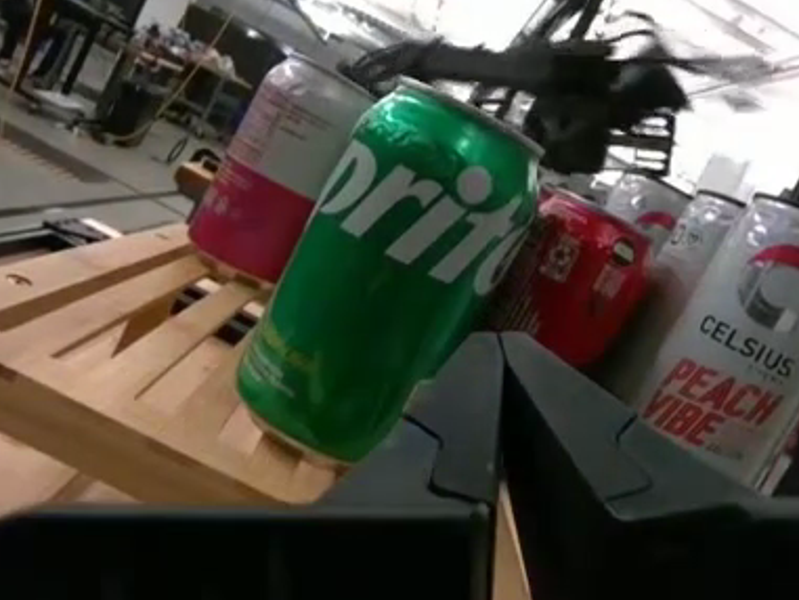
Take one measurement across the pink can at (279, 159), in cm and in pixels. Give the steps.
Physical size ≈ 11.7 cm
Edge pixels: (224, 263), (328, 71)
Apparent size = √((328 − 224)² + (263 − 71)²) = 218 px
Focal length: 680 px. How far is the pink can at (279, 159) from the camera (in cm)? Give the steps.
Distance from the camera = focal length × physical size / apparent size = 680 × 11.7 / 218 = 36.5 cm
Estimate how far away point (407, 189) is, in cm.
20.3
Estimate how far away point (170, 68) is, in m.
5.604
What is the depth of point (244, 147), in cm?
37.2
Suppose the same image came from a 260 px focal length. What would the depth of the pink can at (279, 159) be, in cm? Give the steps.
Distance from the camera = focal length × physical size / apparent size = 260 × 11.7 / 218 = 14.0 cm
